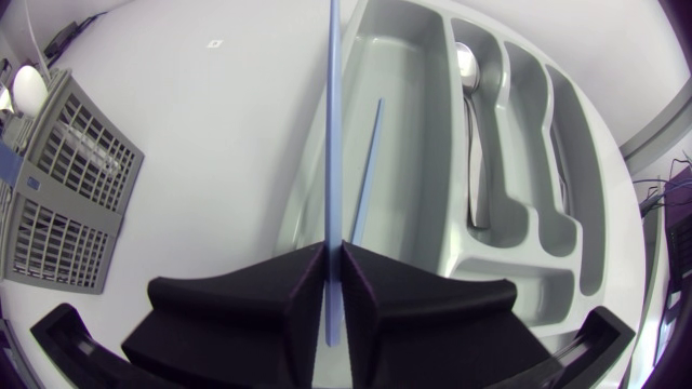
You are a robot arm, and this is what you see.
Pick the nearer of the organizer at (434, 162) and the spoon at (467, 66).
organizer
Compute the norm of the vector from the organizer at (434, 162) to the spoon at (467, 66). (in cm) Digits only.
13.2
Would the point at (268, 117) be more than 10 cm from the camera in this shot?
Yes.
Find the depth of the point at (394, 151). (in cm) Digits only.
18.8
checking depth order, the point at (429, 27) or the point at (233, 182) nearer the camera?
point at (233, 182)
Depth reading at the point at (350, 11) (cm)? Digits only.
27.3
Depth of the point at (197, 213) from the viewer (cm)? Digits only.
16.3
